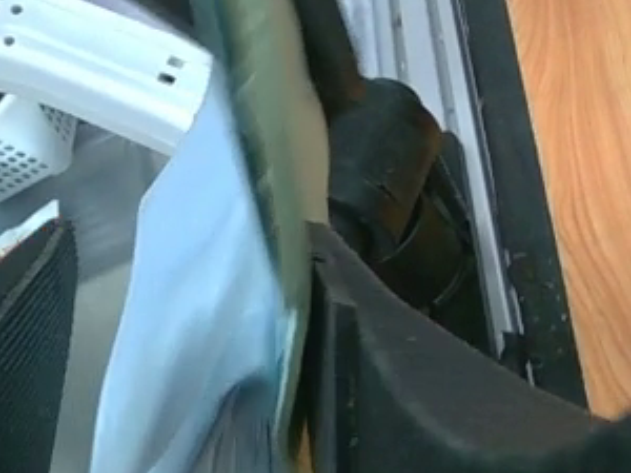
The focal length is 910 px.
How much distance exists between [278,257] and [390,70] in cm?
54.3

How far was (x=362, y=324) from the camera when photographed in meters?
0.102

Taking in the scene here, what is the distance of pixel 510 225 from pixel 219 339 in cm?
42.9

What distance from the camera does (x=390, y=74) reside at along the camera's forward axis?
653 millimetres

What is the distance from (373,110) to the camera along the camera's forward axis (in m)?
0.439

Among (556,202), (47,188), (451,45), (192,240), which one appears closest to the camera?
(192,240)

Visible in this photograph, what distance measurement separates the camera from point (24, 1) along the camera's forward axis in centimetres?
44.6

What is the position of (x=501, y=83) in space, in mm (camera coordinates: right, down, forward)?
(122, -103, 610)

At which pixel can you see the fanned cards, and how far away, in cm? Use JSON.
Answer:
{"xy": [192, 299], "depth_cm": 14.1}

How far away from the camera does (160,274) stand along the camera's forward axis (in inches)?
5.83

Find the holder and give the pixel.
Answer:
(249,26)

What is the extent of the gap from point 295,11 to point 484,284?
15.15 inches

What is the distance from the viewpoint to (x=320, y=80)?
15.2cm

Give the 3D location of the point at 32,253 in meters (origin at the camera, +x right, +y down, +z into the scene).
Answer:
(-0.040, 0.002, 0.124)

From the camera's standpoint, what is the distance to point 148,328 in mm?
146

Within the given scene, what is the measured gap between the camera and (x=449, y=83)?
624 millimetres

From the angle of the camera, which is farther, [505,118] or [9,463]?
[505,118]

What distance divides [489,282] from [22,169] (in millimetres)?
453

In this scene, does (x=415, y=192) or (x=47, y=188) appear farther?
(x=47, y=188)
